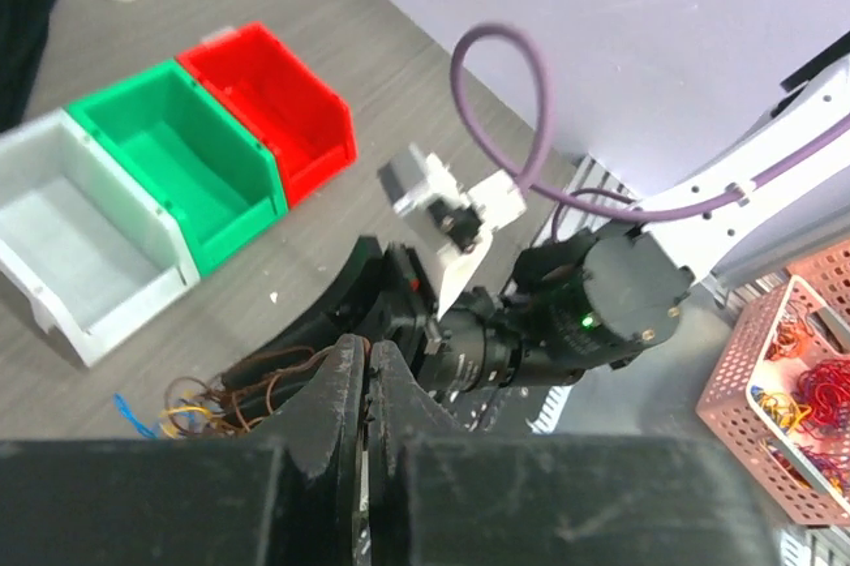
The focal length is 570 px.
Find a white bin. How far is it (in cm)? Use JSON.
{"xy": [51, 211], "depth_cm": 51.1}
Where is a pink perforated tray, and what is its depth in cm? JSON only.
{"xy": [730, 414], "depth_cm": 69.2}
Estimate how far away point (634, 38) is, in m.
0.74
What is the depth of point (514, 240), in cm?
74.1
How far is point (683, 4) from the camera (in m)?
0.69
